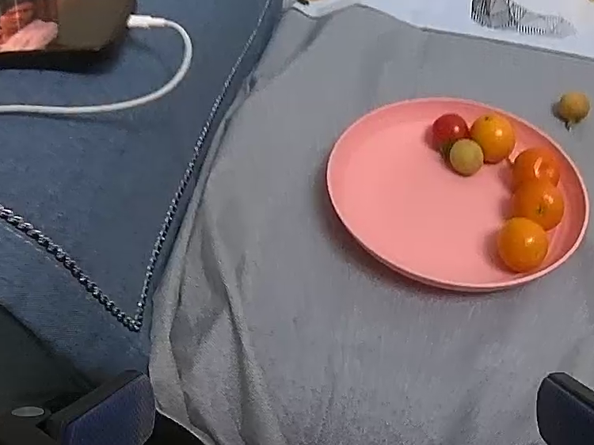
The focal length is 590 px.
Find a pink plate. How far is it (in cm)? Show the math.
Pixel: (428, 222)
Opposite edges: (330, 156), (584, 233)
Span in pixels = √((584 − 330)² + (233 − 156)²) = 265 px
True span ≈ 19.9 cm
Distance from the camera = focal length × true span ÷ span in pixels = 590 × 19.9 ÷ 265 = 44.3 cm
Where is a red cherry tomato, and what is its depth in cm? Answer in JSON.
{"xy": [451, 128], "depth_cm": 47.5}
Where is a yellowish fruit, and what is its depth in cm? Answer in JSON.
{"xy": [573, 107], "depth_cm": 51.9}
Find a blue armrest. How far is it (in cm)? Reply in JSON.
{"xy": [15, 243], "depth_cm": 24.7}
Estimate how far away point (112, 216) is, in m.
0.31
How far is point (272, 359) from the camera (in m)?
0.36
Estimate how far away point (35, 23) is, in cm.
31.5
